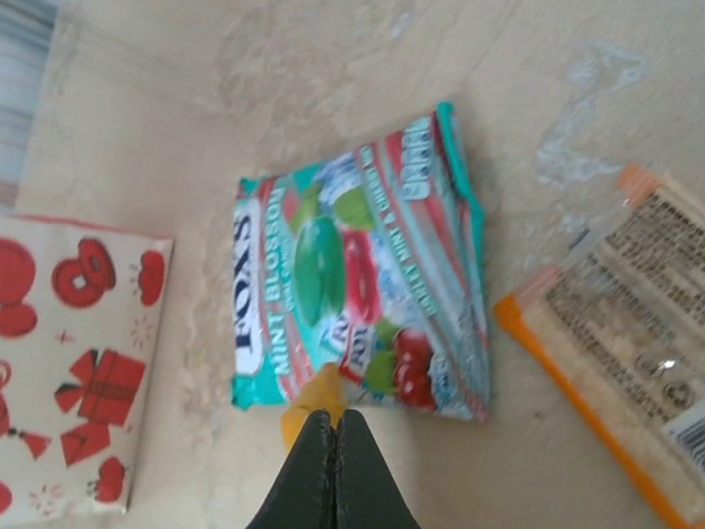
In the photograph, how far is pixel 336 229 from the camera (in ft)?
0.778

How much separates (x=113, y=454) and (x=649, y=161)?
366mm

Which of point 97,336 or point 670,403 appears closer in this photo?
point 670,403

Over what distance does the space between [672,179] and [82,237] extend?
1.073ft

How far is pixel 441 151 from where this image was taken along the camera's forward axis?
22.3cm

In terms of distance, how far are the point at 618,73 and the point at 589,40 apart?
20mm

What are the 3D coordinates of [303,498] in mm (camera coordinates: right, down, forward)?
(-6, 29, 63)

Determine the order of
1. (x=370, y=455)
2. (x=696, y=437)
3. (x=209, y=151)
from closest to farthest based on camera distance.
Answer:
(x=370, y=455)
(x=696, y=437)
(x=209, y=151)

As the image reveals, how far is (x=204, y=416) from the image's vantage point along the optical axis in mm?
334

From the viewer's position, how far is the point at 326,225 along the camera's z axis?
0.241 m

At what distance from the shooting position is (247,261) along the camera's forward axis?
27.7 cm

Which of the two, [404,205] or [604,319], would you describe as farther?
[404,205]

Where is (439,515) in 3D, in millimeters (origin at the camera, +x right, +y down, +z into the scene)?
(36, 105, 218)

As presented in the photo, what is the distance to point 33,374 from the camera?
31.0 centimetres

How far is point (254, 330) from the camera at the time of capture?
26.7 cm

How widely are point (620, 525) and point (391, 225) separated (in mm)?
134

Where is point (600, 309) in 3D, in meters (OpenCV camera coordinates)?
(0.084, 0.015, 0.179)

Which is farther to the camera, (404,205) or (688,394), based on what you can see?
(404,205)

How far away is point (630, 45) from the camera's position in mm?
197

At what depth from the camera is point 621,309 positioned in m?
0.174

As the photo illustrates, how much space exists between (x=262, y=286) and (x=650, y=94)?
0.185m

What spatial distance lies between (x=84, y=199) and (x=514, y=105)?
46.0cm

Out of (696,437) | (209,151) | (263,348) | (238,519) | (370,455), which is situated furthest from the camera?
(209,151)
